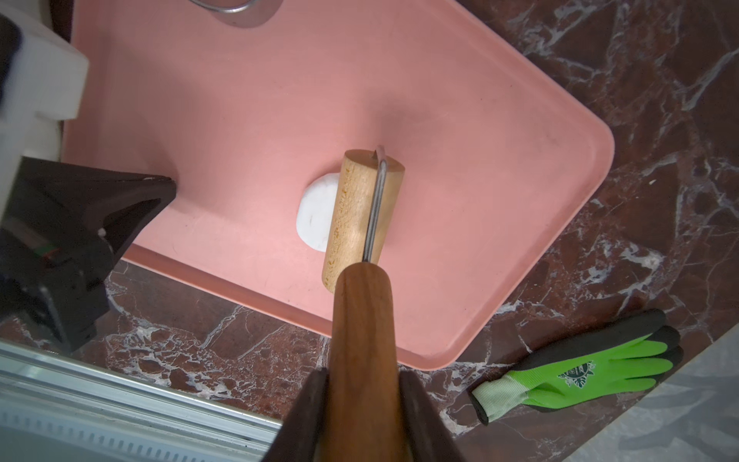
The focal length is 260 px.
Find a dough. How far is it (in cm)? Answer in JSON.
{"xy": [319, 196], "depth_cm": 20.4}
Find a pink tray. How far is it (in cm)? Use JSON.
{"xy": [232, 109], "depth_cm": 19.1}
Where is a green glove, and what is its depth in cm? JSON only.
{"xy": [612, 360], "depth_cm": 29.9}
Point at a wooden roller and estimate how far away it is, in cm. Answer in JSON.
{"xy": [358, 175], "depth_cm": 14.7}
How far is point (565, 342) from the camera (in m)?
0.30
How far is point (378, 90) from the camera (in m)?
0.19
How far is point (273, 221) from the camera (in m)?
0.23
